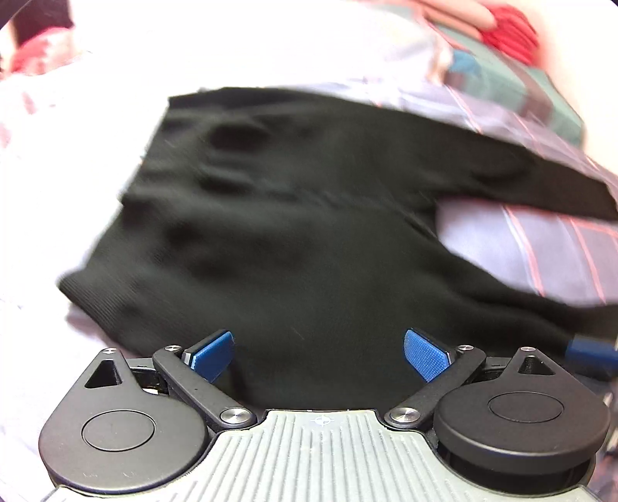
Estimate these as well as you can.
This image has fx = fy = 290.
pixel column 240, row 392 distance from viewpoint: 148mm.
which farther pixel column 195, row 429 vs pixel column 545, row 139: Pixel column 545, row 139.
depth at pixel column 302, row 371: 160mm.
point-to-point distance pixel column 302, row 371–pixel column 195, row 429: 112mm.
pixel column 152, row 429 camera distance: 49mm.
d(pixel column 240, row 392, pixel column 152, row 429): 106mm.
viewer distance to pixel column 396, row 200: 246mm.
